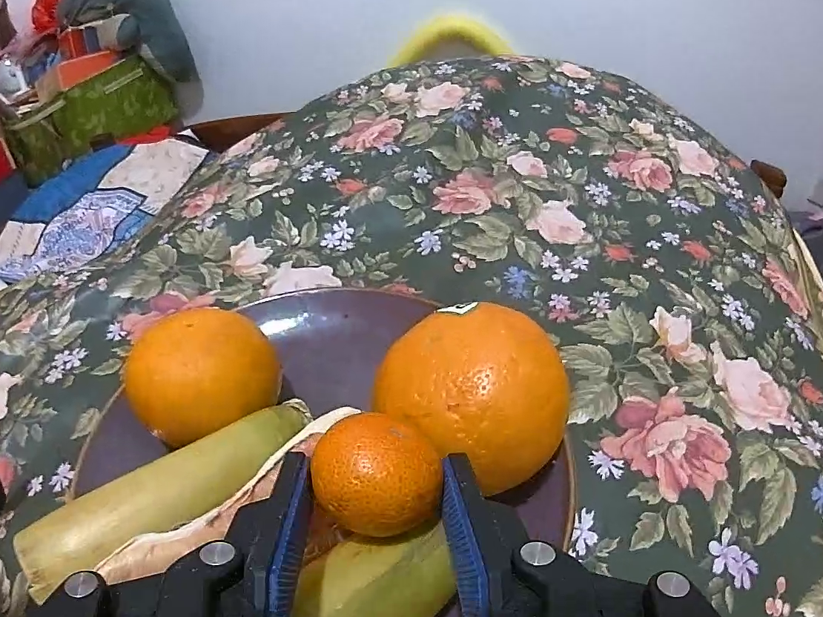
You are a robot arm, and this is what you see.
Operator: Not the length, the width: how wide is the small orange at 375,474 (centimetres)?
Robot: 3.2
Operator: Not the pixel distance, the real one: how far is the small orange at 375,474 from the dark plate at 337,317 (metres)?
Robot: 0.124
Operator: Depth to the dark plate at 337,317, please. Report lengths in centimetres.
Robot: 21.8
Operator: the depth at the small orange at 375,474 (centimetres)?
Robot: 10.5
